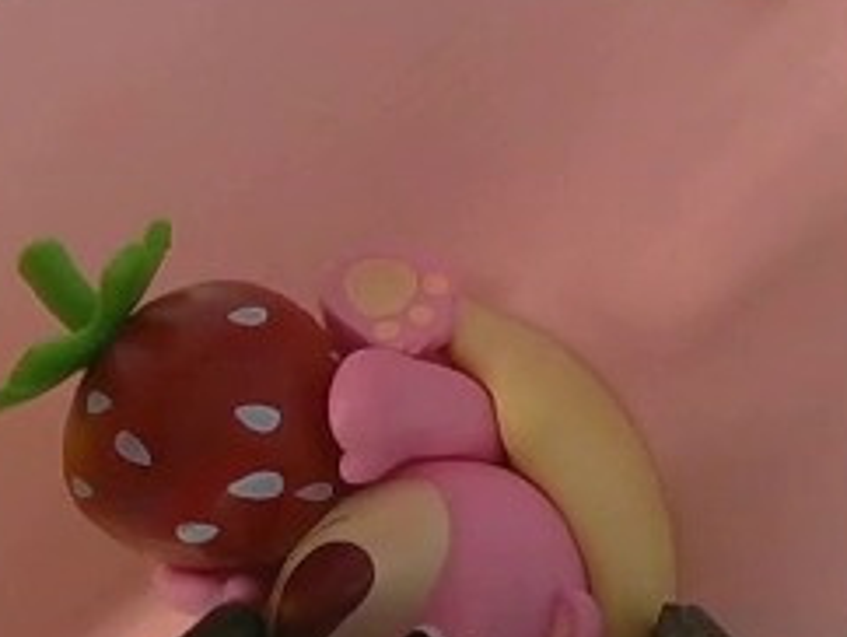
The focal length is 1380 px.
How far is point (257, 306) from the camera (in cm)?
13.9
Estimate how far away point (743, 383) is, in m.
0.16
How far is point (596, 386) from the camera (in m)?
0.16
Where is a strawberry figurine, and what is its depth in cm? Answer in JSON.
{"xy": [201, 453], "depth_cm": 13.3}
